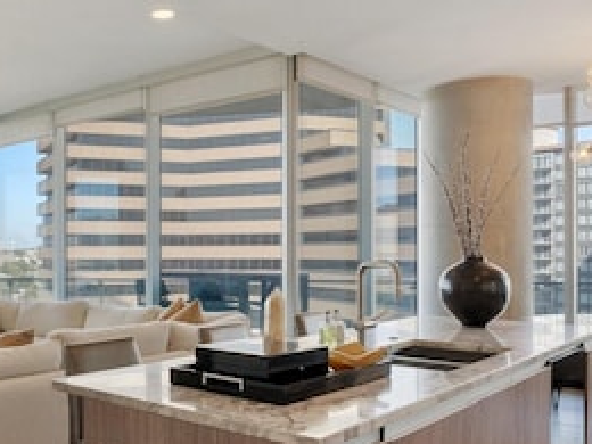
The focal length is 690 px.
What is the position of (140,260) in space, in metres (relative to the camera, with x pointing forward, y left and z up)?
(6.36, 1.49, -0.37)

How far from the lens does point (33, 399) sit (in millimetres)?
3067

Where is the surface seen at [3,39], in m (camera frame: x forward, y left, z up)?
(4.92, 2.22, 1.40)

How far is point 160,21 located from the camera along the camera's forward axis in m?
4.77

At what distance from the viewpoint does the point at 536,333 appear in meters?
3.41

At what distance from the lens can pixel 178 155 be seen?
6.20 metres

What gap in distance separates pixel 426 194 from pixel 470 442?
500 cm

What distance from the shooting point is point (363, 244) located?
642cm

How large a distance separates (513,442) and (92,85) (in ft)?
16.9

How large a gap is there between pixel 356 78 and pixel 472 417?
436cm

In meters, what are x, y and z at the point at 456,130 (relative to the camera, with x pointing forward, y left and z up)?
(6.46, -1.29, 0.77)

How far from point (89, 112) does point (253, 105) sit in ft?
6.21

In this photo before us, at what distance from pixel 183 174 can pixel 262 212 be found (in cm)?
85

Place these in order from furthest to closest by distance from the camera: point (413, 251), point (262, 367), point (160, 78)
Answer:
point (413, 251), point (160, 78), point (262, 367)

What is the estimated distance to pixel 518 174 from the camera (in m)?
6.47

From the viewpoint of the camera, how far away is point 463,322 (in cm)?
341

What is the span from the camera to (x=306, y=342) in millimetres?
2321

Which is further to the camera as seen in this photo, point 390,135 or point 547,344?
point 390,135

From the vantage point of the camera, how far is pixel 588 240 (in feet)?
23.0

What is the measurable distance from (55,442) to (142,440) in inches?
69.9

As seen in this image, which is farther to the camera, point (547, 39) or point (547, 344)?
point (547, 39)

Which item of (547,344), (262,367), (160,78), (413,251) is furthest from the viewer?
(413,251)

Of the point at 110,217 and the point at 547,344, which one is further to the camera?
the point at 110,217
